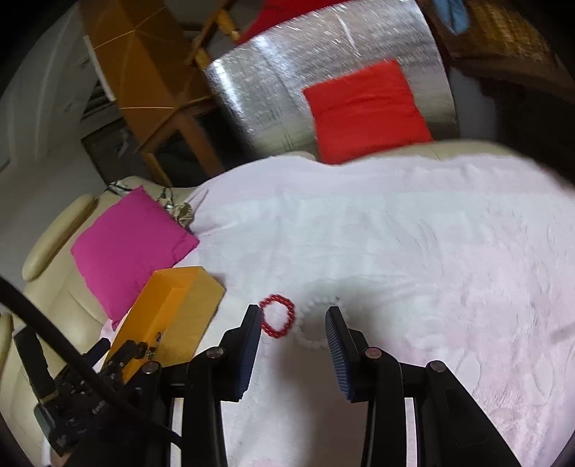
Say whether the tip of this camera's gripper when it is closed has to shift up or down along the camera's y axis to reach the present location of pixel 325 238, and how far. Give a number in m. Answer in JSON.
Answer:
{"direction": "up", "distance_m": 0.061}

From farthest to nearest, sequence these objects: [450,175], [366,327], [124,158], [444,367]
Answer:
[124,158], [450,175], [366,327], [444,367]

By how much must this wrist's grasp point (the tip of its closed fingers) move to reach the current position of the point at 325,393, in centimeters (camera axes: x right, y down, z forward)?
(3.2, 9.8, 5.0)

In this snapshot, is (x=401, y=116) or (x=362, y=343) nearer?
(x=362, y=343)

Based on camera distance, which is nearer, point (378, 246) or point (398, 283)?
point (398, 283)

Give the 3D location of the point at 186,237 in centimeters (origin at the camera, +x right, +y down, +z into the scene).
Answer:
(-31.6, -4.9, 61.6)

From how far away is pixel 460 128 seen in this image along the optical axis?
0.615m

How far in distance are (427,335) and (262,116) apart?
3.436ft

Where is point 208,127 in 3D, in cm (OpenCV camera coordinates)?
(-38.8, -59.1, 86.5)

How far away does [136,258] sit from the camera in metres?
0.530

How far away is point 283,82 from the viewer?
740mm

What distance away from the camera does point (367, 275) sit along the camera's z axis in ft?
0.848

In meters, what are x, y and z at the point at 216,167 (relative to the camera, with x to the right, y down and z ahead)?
(-0.345, -0.398, 0.931)

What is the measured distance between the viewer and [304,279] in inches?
11.96

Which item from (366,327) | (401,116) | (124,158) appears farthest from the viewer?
(124,158)

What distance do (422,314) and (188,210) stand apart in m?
0.706

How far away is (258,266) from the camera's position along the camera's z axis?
1.246 feet

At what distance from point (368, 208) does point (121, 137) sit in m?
4.977

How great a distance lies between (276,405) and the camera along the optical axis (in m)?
0.189

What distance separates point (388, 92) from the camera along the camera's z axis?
1.844ft

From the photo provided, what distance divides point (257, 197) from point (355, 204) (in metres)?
0.298

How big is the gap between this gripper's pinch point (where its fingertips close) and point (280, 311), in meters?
0.159

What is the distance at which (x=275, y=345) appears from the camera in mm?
248

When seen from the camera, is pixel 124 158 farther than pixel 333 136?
Yes

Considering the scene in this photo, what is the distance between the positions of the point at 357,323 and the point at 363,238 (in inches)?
5.39

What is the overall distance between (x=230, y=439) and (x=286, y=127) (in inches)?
42.41

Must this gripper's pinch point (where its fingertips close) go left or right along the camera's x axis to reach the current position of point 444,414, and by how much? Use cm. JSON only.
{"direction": "right", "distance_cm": 4.7}
